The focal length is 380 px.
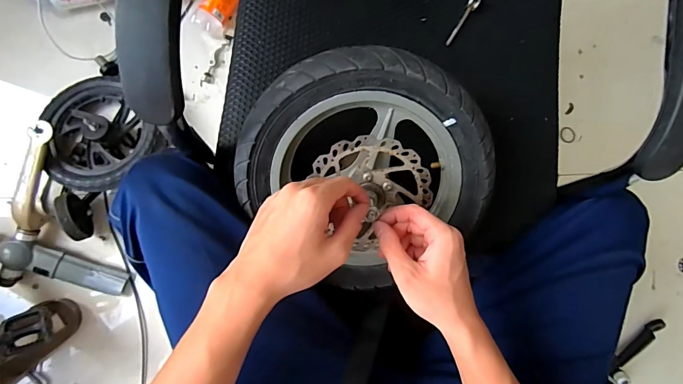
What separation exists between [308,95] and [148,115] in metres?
0.145

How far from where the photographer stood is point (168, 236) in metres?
0.416

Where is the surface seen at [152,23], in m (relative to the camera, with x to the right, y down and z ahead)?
(-0.146, -0.132, 0.302)

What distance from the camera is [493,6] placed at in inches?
20.55

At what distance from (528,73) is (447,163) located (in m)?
0.220

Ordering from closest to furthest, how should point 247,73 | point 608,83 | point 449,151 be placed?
point 449,151 < point 247,73 < point 608,83

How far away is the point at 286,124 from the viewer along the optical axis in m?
0.401

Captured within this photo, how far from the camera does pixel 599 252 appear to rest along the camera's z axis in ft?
1.466

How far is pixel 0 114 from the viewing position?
4.640 feet

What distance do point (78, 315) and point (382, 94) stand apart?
0.916 metres

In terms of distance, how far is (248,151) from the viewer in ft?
1.348

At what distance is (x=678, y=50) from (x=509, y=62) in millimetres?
209

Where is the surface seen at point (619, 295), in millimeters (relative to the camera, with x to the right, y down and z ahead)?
(336, 124, 442)

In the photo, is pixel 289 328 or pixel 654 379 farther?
pixel 654 379

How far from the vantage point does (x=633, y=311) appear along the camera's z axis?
3.351 feet

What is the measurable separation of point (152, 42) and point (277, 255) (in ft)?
0.640

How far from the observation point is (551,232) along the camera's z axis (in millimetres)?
483

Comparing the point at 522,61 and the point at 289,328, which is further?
the point at 522,61

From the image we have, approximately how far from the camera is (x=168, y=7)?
0.301 metres

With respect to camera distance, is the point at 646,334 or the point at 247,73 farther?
the point at 646,334

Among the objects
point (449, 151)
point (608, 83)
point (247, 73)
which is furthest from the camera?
point (608, 83)

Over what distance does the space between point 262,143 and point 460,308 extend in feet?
0.835

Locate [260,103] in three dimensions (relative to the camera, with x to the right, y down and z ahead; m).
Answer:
(-0.084, -0.093, 0.400)
